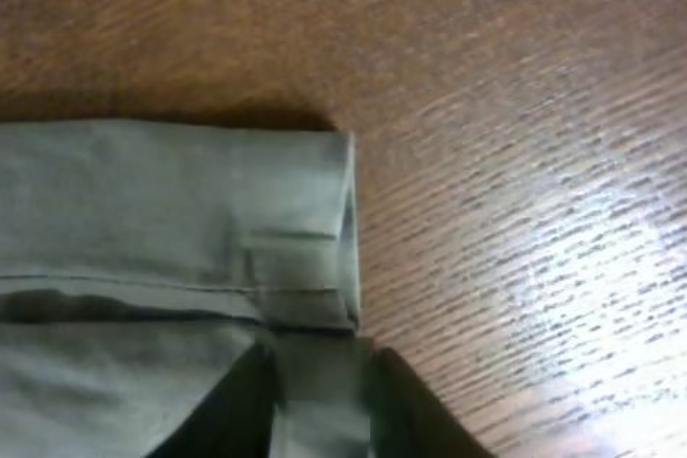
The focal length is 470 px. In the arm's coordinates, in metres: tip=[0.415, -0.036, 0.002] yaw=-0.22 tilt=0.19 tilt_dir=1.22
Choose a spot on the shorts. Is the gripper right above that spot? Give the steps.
Shorts: at (79, 213)
Where the gripper would land: (318, 368)
Error right in the image ≈ -0.049 m
Error up in the image ≈ 0.030 m
Image right, in the arm's axes = (cos(yaw), sin(yaw)) = (cos(-0.22), sin(-0.22)) = (0.976, -0.218)
Image up, in the arm's axes = (-sin(yaw), cos(yaw)) = (0.218, 0.976)
Move = error right × image right + error up × image up = -0.049 × (0.976, -0.218) + 0.030 × (0.218, 0.976) = (-0.041, 0.040) m
Target = tip + move = (0.415, -0.036) + (-0.041, 0.040) = (0.374, 0.004) m
Distance to move = √((-0.041)² + 0.040²) = 0.057 m
Lined up (within 0.02 m)? 0.057 ≥ 0.02, so no
